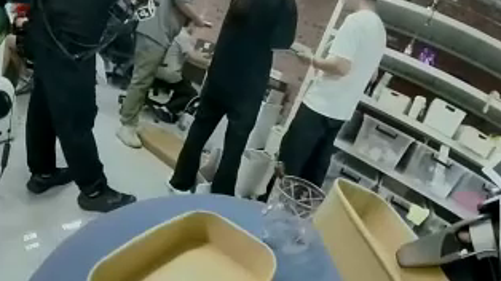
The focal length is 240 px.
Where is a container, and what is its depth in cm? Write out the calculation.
Position in the image: (380, 142)
Endpoints: (359, 133), (402, 155)
Size in the image = √((402 - 359)² + (155 - 133)²) = 48 px
True size ≈ 37.2 cm
Depth = focal length · true size / size in the image = 240 · 37.2 / 48 = 186.0 cm
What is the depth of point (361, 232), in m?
0.193
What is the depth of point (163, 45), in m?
1.666
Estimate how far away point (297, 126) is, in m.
1.452
